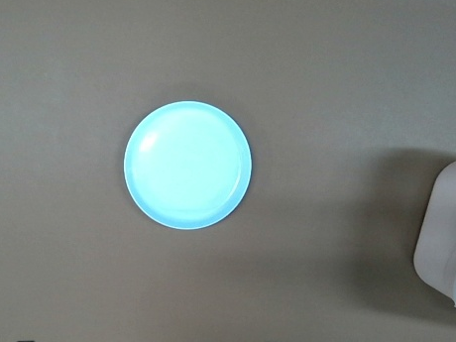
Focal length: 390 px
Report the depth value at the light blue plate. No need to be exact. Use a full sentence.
The light blue plate has a depth from the camera of 57 cm.
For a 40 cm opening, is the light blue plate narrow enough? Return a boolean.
True
